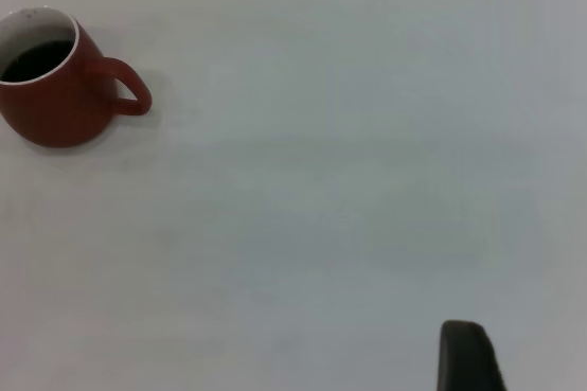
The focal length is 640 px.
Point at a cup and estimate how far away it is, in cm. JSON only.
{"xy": [53, 89], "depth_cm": 50.8}
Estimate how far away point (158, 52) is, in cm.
62.0
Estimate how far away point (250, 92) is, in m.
0.60
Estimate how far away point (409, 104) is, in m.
0.59
